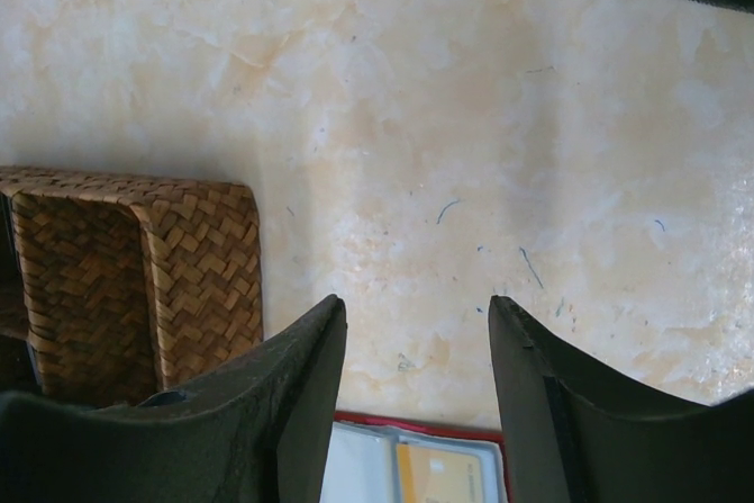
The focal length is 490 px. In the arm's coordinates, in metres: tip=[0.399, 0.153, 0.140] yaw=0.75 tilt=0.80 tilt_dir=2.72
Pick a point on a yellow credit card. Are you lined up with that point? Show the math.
Yellow credit card: pixel (439, 474)
Going straight down, the gripper lands at: (505, 244)
Gap right in the picture: about -0.035 m
Gap up in the picture: about -0.143 m
Picture right, in the arm's axes = (cos(yaw), sin(yaw)) = (cos(0.75), sin(0.75)) = (0.732, 0.682)
Picture up, in the arm's axes = (-sin(yaw), cos(yaw)) = (-0.682, 0.732)
Move = gap right * picture right + gap up * picture up = -0.035 * (0.732, 0.682) + (-0.143) * (-0.682, 0.732) = (0.072, -0.129) m
Goal = tip + move = (0.399, 0.153) + (0.072, -0.129) = (0.471, 0.024) m
Distance to move = sqrt(0.072^2 + (-0.129)^2) = 0.148 m
Lined up (within 0.02 m)? 0.148 >= 0.02, so no
